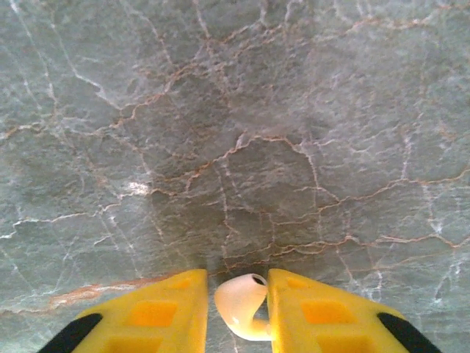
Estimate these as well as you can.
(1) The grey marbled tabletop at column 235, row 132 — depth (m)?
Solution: 0.072
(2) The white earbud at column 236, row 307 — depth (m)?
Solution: 0.088
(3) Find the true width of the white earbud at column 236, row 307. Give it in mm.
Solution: 14
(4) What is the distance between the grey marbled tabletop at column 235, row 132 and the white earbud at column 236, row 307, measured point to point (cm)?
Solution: 5.4
